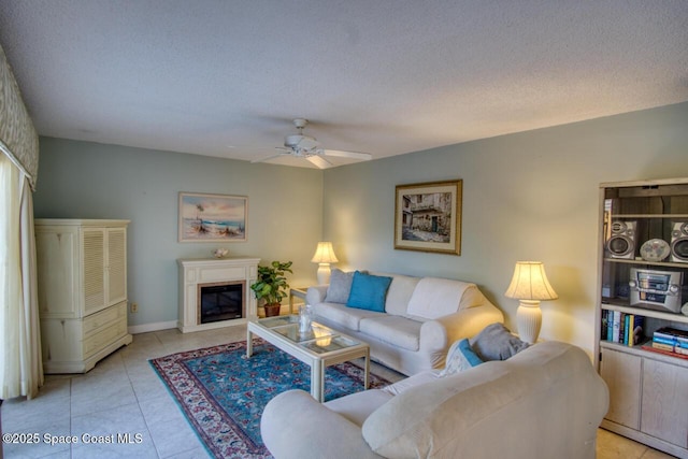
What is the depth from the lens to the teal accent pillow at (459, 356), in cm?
216.8
